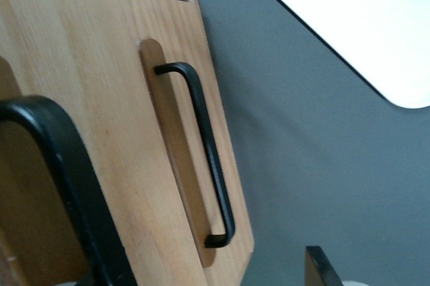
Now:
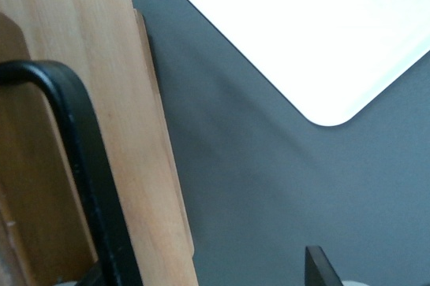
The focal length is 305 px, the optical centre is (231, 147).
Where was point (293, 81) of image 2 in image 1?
[373, 60]
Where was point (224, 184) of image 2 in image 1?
[288, 174]
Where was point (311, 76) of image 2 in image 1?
[394, 54]
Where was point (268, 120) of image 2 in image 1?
[340, 104]
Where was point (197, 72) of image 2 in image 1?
[259, 55]
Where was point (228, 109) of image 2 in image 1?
[294, 94]
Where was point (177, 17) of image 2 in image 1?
out of view
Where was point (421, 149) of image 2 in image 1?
out of view
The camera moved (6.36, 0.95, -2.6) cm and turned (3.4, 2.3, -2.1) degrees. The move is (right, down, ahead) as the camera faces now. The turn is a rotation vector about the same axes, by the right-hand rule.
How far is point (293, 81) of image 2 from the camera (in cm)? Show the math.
Same point in image 1: (373, 60)
Lens distortion: small
Without the rotation = (373, 60) rotated by (-3.4, -2.3, 2.1) degrees = (359, 85)
Disparity in x = 359 − 293 = 66 px
Pixels from centre = 359 − 231 = 128 px
Depth = (focal length × move right − pixels from centre × move ahead) / disparity = (305 × 6.36 − 128 × (-2.6)) / 66 = (1939.8 − (-332.8)) / 66 = 2272.6 / 66 = 34.4 cm
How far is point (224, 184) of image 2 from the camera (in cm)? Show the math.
Same point in image 1: (288, 174)
Lens distortion: small
Without the rotation = (288, 174) rotated by (-3.4, -2.3, 2.1) degrees = (274, 194)
Disparity in x = 274 − 224 = 50 px
Pixels from centre = 274 − 231 = 43 px
Depth = (focal length × move right − pixels from centre × move ahead) / disparity = (305 × 6.36 − 43 × (-2.6)) / 50 = (1939.8 − (-111.8)) / 50 = 2051.6 / 50 = 41.0 cm
